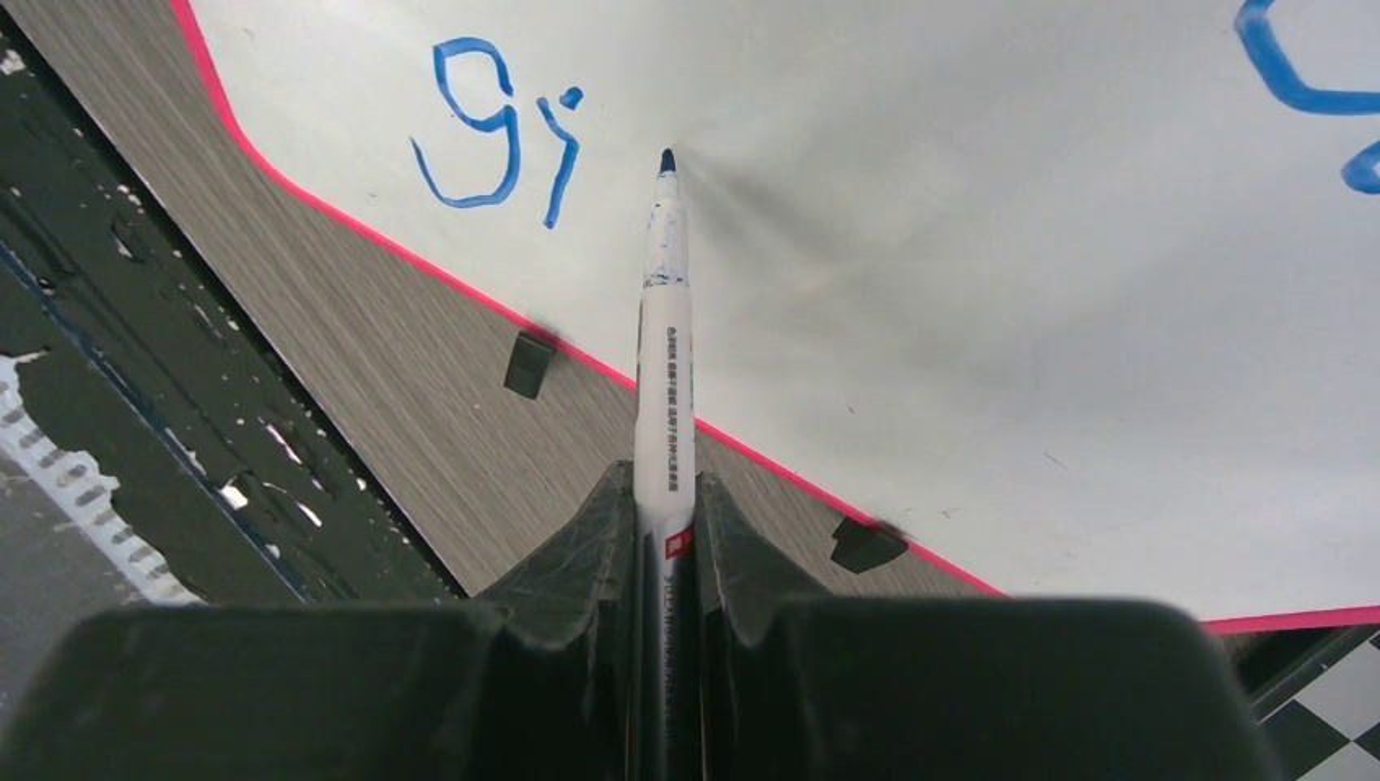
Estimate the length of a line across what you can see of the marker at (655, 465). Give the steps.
True size ≈ 1.0 cm
Opposite edges: (633, 465), (695, 465)
Apparent size = 695 - 633 = 62 px
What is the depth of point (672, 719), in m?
0.095
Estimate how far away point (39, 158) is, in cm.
26.3
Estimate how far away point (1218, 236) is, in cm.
11.4
